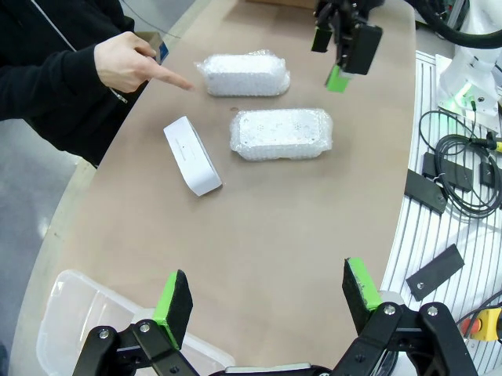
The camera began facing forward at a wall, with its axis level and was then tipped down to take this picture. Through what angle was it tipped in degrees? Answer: 68°
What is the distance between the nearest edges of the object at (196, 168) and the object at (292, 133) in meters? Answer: 0.044 m
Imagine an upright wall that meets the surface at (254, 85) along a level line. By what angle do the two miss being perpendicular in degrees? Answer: 90°
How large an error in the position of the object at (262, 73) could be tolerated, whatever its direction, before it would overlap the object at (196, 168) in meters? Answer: 0.095 m
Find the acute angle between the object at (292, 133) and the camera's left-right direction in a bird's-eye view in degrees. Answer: 0°
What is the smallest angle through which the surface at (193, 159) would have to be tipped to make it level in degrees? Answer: 2°
